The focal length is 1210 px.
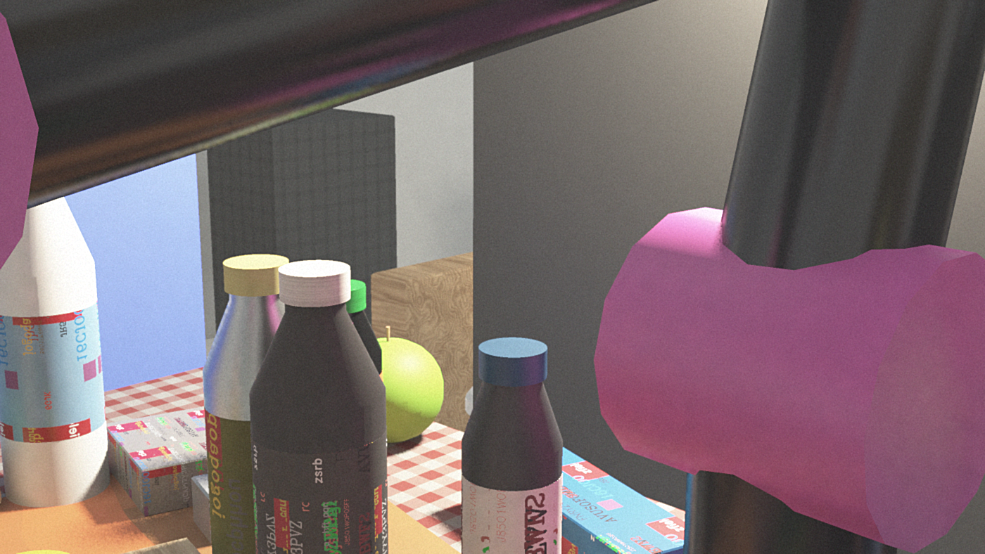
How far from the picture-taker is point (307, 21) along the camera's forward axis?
0.299 meters

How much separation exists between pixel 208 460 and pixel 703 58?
0.565 meters

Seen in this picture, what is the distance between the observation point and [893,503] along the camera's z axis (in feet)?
1.333

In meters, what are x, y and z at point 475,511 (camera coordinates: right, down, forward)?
(-0.008, 0.103, 0.529)

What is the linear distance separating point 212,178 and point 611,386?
255.8 cm

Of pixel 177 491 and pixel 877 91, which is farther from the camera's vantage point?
pixel 177 491

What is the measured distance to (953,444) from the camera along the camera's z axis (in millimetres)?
431

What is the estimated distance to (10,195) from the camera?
26.1 cm

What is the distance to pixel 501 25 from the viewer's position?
34.1cm

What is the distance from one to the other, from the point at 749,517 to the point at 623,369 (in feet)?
0.232

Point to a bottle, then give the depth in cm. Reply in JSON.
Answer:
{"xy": [511, 455], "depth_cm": 51.7}

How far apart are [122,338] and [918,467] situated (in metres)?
0.746

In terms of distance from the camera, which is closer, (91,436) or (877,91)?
(877,91)

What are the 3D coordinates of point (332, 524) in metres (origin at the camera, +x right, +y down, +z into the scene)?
(-0.068, 0.105, 0.510)

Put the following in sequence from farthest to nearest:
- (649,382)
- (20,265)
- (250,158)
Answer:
(250,158), (20,265), (649,382)

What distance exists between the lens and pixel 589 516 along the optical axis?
0.608 m

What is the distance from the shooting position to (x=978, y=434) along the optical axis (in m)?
0.444

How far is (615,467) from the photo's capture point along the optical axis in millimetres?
1109
